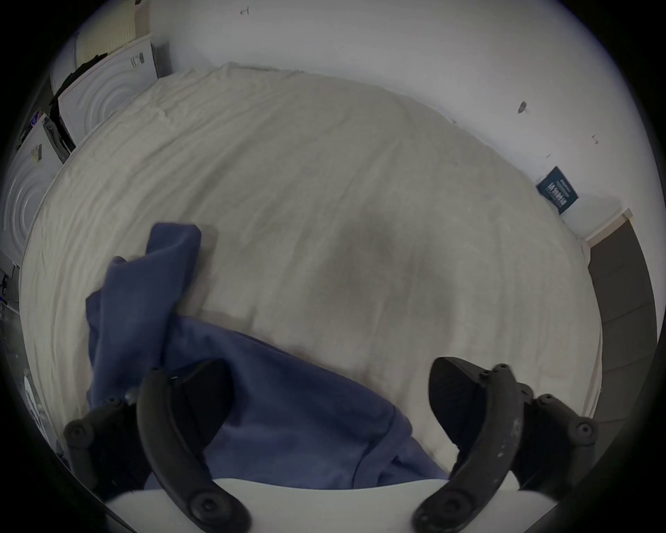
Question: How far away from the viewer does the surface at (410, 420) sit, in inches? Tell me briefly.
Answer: Close to 4.1 inches.

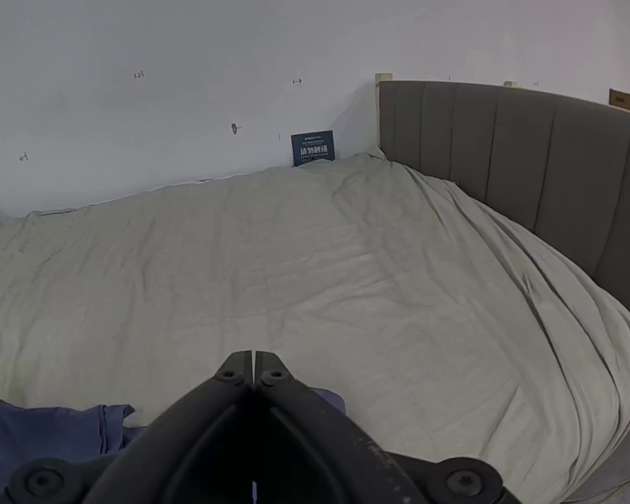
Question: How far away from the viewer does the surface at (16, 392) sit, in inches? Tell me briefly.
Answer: Close to 10.6 inches.

